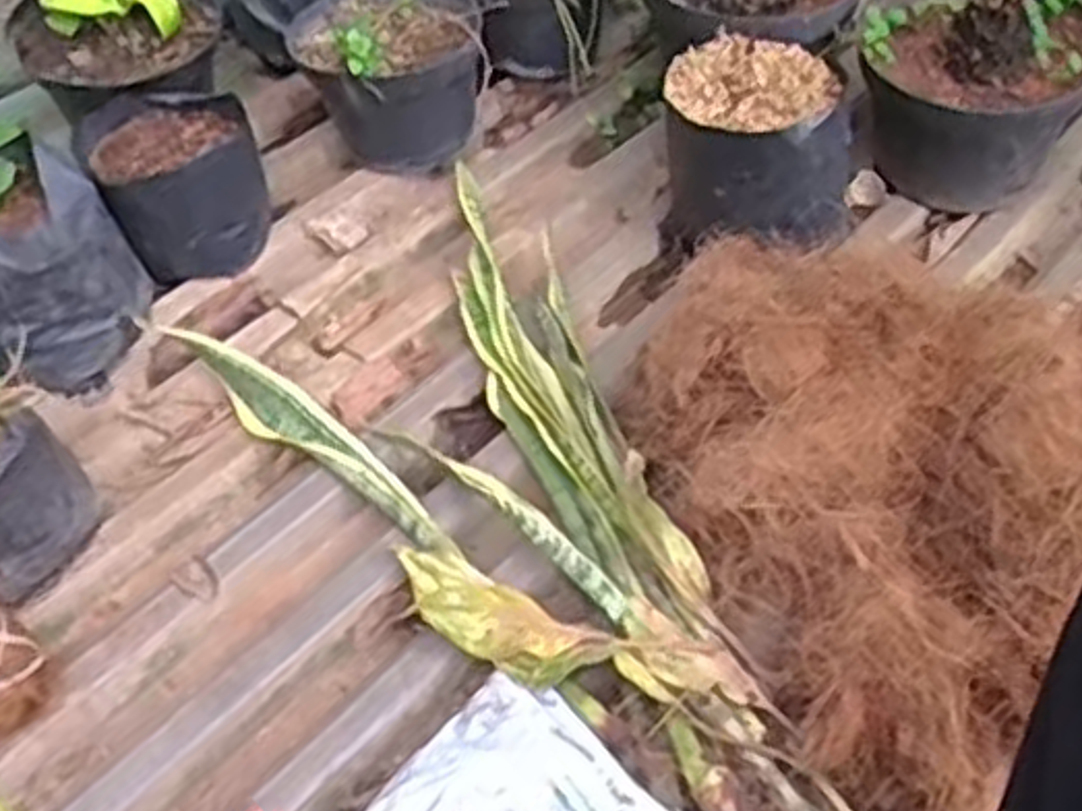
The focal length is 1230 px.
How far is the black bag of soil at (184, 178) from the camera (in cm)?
108.3
